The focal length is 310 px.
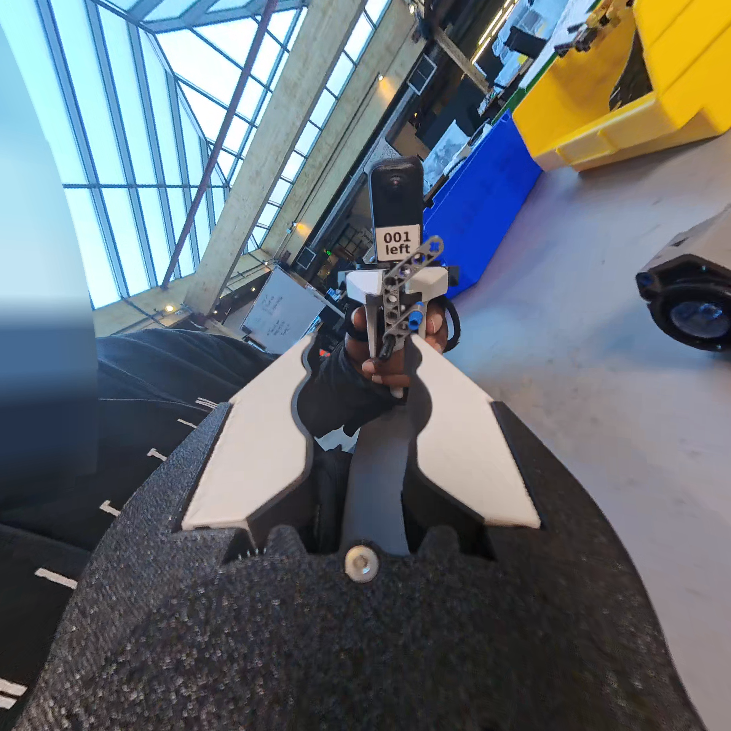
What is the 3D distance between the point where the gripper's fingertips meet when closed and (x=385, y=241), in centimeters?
16.2

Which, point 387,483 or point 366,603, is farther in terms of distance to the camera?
point 387,483

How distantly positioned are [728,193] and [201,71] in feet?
22.851

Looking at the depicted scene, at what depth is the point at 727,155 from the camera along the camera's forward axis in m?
0.186

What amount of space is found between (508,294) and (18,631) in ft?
1.360

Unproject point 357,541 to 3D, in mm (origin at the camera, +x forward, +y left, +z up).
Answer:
(254, 6, -145)

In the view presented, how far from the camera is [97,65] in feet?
12.501

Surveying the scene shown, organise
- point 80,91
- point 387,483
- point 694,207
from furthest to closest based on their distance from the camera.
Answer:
1. point 80,91
2. point 387,483
3. point 694,207

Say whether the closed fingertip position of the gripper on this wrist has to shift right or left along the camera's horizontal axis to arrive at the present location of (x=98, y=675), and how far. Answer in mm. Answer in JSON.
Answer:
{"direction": "left", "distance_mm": 36}

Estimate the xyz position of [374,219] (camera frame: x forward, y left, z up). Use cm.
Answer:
(26.9, -0.8, 12.8)

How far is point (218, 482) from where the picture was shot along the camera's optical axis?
69 millimetres

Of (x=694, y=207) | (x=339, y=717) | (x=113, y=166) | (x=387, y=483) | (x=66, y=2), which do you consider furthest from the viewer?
(x=113, y=166)

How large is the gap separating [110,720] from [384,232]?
0.292m

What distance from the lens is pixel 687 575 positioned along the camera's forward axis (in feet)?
0.304

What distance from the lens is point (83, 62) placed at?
3.673 metres

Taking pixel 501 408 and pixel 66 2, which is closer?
pixel 501 408

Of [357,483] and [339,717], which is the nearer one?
[339,717]

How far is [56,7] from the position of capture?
3.291 m

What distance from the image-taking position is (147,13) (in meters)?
4.013

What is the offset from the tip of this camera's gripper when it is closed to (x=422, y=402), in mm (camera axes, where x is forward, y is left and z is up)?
(-53, -18, -26)

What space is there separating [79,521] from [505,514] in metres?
0.254

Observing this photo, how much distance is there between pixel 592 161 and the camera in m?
0.312

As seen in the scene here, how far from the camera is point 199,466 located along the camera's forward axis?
72 millimetres

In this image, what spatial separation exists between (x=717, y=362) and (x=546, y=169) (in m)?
0.346

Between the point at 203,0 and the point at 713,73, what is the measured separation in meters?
6.932

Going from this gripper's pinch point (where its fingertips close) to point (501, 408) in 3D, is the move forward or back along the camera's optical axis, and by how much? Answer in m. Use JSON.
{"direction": "back", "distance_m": 0.062}

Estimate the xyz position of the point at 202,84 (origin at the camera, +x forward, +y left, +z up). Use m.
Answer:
(4.849, 2.579, 4.439)
